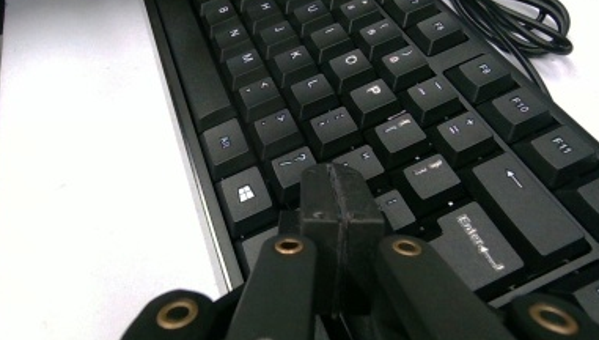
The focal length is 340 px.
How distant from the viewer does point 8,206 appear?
0.147m

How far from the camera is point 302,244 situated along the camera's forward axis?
6.5 cm

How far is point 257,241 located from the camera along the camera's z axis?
0.359ft

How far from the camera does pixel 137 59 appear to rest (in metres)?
0.184

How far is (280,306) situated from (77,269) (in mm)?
114

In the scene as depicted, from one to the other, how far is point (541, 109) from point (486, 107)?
0.017 meters

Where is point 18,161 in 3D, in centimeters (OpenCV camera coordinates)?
(-13.4, -0.4, 15.9)

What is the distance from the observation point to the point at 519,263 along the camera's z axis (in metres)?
0.095

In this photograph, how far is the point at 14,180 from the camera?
0.504 ft

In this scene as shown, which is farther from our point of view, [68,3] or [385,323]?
[68,3]

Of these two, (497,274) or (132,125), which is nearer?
(497,274)

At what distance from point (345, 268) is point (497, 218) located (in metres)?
0.061

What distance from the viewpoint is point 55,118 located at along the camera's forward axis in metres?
0.169

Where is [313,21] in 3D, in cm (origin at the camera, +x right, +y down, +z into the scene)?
(0.6, -6.7, 15.4)

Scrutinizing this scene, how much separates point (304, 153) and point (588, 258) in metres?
0.088

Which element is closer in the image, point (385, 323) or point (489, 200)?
point (385, 323)

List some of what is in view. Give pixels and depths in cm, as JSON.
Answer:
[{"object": "keyboard", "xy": [338, 71], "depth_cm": 13.7}]

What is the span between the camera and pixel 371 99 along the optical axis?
0.128 meters
